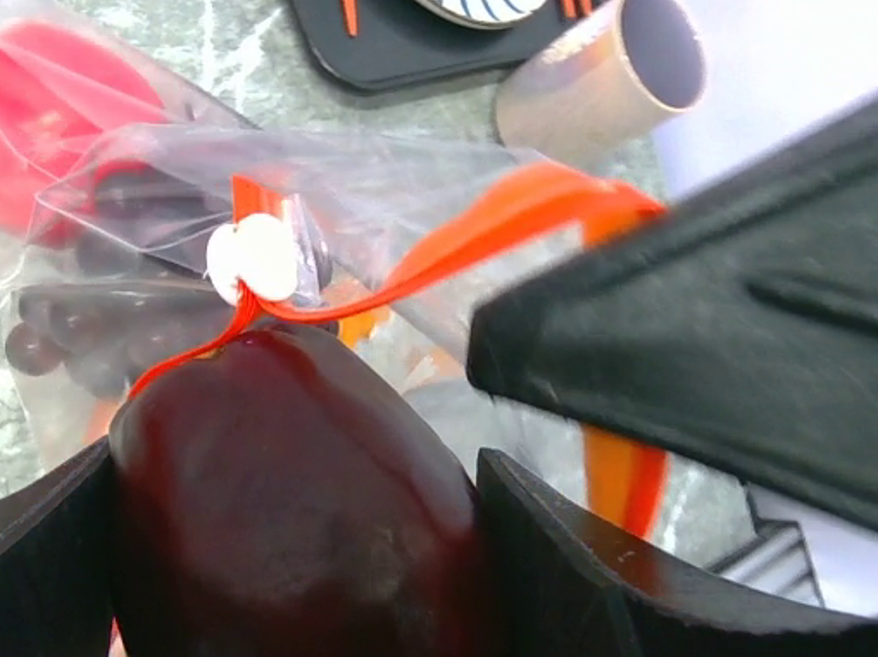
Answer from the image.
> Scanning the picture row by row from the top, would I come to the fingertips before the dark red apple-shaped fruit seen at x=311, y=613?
yes
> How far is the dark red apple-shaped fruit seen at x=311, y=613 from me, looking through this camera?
94 mm
